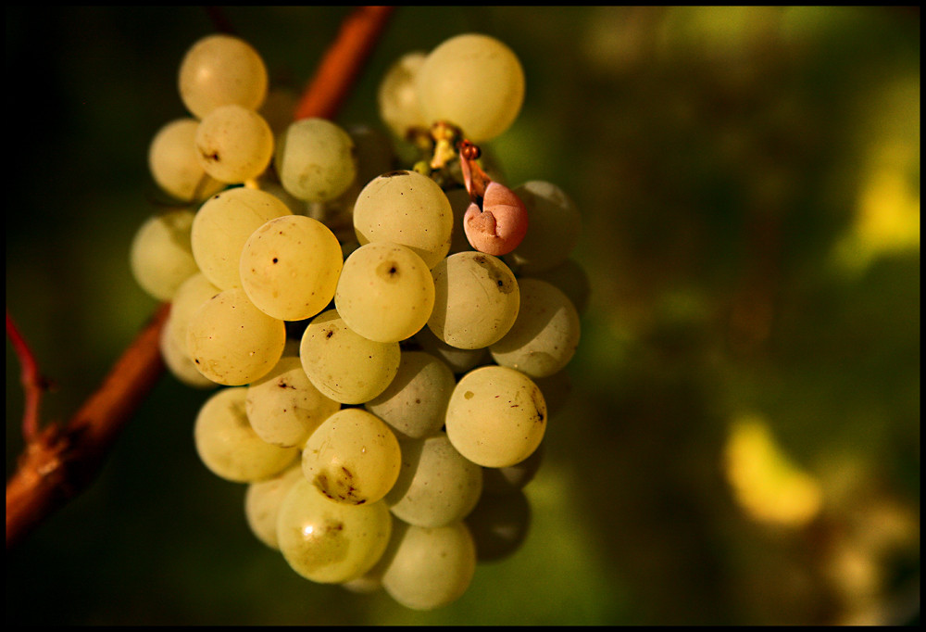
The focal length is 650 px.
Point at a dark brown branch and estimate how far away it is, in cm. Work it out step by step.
Location: (82, 436)
Edge pixels: (6, 546), (169, 307)
Span in the image = √((169 − 6)² + (546 − 307)²) = 289 px
True span ≈ 4.6 cm
Depth = focal length × true span ÷ span in the image = 650 × 4.6 ÷ 289 = 10.3 cm
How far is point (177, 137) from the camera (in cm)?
10.5
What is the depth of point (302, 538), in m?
0.088
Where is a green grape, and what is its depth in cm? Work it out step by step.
Location: (331, 535)
Edge pixels: (277, 522), (385, 548)
Span in the image = √((385 − 277)² + (548 − 522)²) = 111 px
True span ≈ 1.5 cm
Depth = focal length × true span ÷ span in the image = 650 × 1.5 ÷ 111 = 8.8 cm
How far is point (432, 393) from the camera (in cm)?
8.7
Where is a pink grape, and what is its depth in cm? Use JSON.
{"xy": [496, 221], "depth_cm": 8.1}
